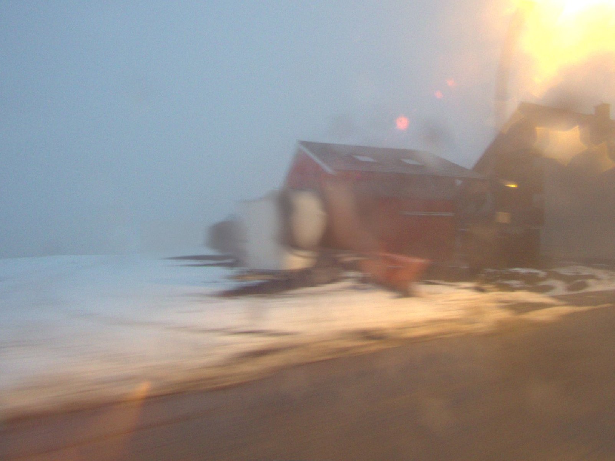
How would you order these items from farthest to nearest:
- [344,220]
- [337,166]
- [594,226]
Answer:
1. [594,226]
2. [337,166]
3. [344,220]

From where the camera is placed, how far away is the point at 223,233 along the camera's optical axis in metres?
20.4

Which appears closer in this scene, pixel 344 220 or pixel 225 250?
pixel 344 220

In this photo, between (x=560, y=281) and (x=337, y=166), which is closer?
(x=560, y=281)

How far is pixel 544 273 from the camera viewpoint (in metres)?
14.8

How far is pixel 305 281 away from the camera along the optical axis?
1096cm

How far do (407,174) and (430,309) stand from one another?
15201mm

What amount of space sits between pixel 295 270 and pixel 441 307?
3.91 m

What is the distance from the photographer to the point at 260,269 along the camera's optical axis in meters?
9.99

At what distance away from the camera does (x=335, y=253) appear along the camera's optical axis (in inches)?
440

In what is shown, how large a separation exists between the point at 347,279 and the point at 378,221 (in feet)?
32.4

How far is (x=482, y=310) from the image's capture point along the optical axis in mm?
6645

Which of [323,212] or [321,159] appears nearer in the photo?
[323,212]

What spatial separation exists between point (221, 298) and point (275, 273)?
1.62 m

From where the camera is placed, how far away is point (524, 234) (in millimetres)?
15733

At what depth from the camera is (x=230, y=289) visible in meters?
9.90

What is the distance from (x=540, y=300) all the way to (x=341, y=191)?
12.6m

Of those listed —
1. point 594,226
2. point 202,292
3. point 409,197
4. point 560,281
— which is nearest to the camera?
point 202,292

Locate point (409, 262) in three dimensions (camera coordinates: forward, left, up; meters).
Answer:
(8.61, -2.31, -0.70)

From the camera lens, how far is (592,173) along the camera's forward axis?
24.1 metres

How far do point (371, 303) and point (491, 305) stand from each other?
2.13m

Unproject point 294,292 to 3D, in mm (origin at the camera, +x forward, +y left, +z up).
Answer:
(9344, 327, -1469)

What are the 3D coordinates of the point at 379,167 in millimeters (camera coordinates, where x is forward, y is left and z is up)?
(19422, -3657, 3075)
